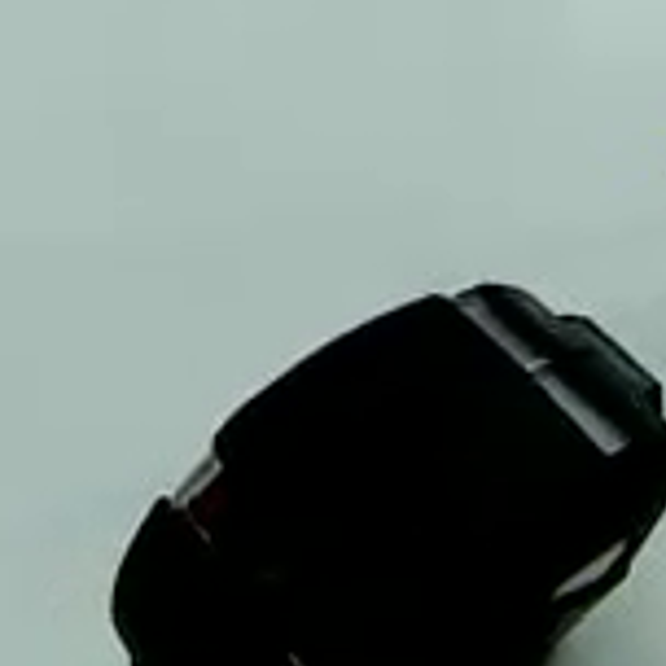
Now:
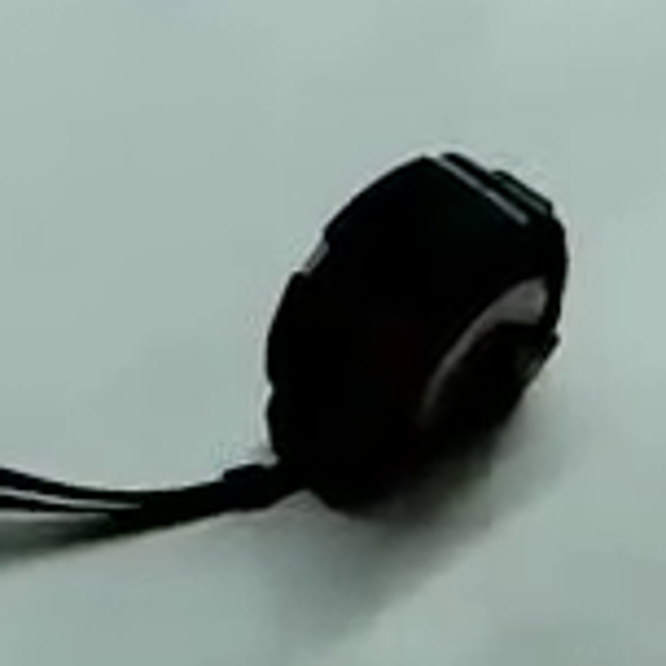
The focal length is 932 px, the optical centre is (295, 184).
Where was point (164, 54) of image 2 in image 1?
[130, 44]
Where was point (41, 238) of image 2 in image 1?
out of view
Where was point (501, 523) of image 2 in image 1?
out of view
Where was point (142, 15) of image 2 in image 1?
out of view
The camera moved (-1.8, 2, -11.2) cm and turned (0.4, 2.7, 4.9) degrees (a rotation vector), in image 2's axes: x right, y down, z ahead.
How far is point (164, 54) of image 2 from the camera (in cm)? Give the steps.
In image 1: (130, 44)
Lens distortion: small
With the camera's turn undone = (130, 44) rotated by (-0.4, -2.7, -4.9) degrees = (73, 66)
Parallax in x = 73 - 164 = -91 px
Pixels from centre = 73 - 295 = -222 px
Depth = (focal length * move right - pixels from centre * move ahead) / parallax = (932 * (-1.8) - (-222) * (-11.2)) / (-91) = (-1677.6 - 2486.4) / (-91) = -4164 / (-91) = 45.8 cm
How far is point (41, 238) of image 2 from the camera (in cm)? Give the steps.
In image 1: out of view, so can't triangulate
Depth by eye ≈ 32.5 cm
